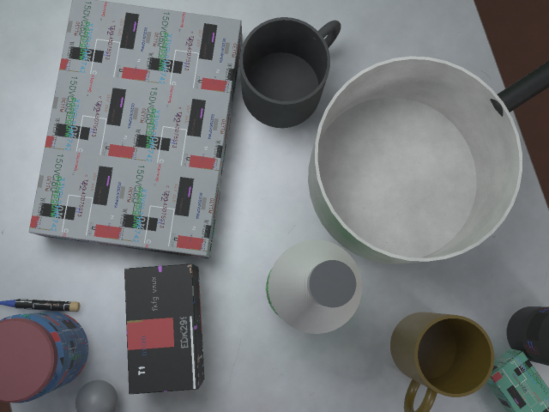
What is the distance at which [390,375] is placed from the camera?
69.0 cm

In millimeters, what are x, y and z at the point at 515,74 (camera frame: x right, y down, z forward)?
(525, -287, 1386)

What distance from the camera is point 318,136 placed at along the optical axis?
0.607 metres

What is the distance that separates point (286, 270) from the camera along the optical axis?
19.43 inches

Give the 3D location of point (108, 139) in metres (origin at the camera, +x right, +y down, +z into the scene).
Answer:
(-0.173, -0.069, 0.662)

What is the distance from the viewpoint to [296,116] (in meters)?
0.685

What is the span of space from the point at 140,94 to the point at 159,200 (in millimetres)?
115

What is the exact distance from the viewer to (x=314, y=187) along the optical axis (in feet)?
2.120

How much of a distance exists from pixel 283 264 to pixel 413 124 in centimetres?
30.3

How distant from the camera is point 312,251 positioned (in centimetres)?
49.3

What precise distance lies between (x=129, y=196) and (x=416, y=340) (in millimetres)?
318

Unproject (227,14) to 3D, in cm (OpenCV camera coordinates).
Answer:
(-5.5, -22.4, 74.2)

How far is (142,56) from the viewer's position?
676 millimetres

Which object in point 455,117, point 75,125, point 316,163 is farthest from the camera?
point 455,117

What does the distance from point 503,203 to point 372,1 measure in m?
0.292

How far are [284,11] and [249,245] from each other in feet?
0.910

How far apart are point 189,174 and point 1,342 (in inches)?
9.37

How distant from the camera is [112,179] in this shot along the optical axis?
2.153 ft

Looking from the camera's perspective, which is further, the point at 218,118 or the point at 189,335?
the point at 218,118

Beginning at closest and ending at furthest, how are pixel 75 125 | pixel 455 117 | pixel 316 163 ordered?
pixel 316 163
pixel 75 125
pixel 455 117

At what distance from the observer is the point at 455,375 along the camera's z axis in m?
0.656

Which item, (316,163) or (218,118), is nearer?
(316,163)

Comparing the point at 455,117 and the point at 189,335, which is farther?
the point at 455,117
